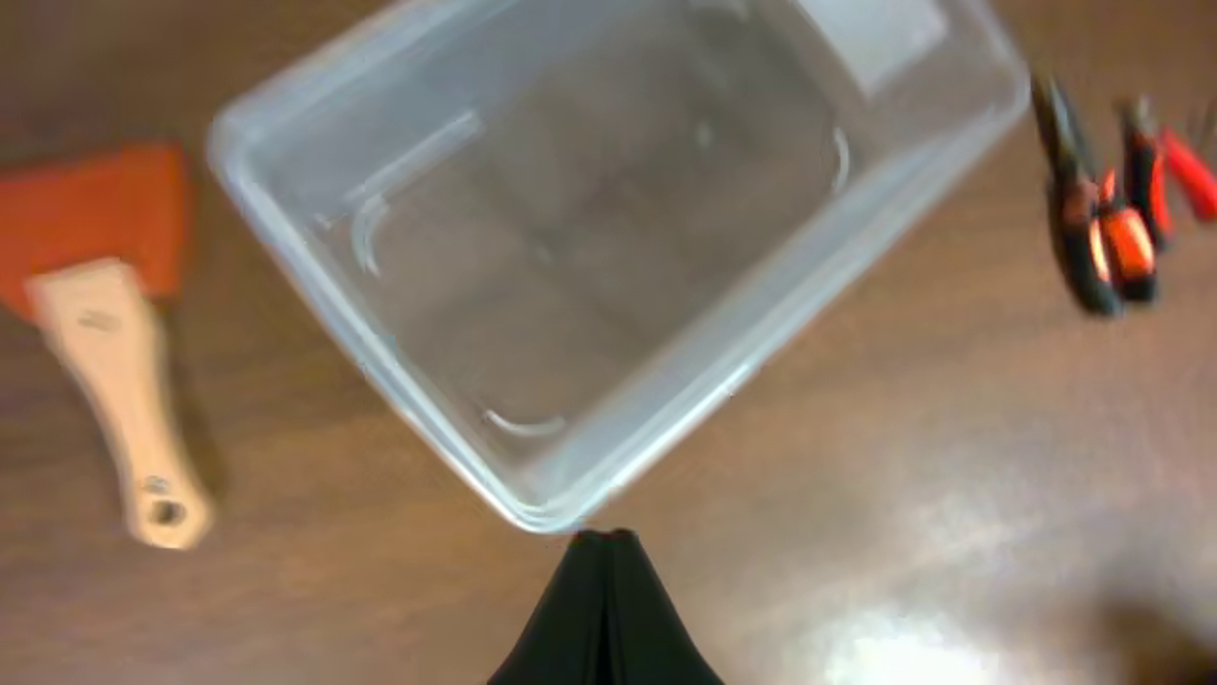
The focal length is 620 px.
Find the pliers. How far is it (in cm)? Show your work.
Position in the image: (1100, 234)
Endpoints: (1037, 80), (1126, 301)
Span in pixels = sqrt((1126 - 1037)**2 + (301 - 80)**2) = 238 px
Physical span ~ 16.5 cm
Distance from the camera = focal length * physical span / span in pixels = 620 * 16.5 / 238 = 43.0 cm
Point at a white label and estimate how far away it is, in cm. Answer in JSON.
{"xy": [881, 31], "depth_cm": 32.9}
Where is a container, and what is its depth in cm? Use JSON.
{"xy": [567, 191], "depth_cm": 33.8}
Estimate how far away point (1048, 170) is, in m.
0.42
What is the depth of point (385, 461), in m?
0.30
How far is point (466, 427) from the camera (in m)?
0.31
